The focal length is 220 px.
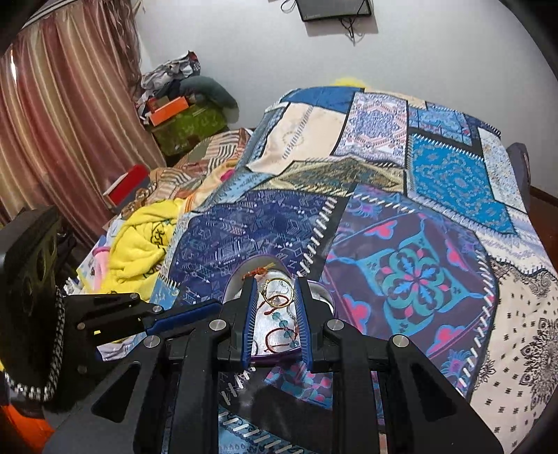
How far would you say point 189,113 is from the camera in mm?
1288

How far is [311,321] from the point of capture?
0.261 feet

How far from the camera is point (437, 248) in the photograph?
17.6 cm

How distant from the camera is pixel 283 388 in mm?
144

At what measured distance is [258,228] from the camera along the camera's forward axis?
10.22 inches

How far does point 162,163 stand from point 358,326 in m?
1.909

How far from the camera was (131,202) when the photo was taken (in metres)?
0.852

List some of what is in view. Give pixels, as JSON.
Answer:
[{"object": "thin gold hoop", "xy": [278, 292]}, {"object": "wall screen", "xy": [334, 9]}]

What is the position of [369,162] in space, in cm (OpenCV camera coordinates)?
(19.4, -13.5, 38.2)

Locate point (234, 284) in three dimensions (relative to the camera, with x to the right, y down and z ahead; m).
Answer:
(-0.035, 0.050, 0.195)

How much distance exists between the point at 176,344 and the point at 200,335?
11mm

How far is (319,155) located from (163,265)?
0.387 m

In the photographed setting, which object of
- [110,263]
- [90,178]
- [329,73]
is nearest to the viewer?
[110,263]

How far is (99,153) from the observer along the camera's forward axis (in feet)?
4.010

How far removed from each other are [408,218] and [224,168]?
20.50 inches

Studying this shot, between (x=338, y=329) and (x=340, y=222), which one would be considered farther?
(x=340, y=222)

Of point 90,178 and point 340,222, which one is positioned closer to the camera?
point 340,222

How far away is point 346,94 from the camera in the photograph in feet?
1.757
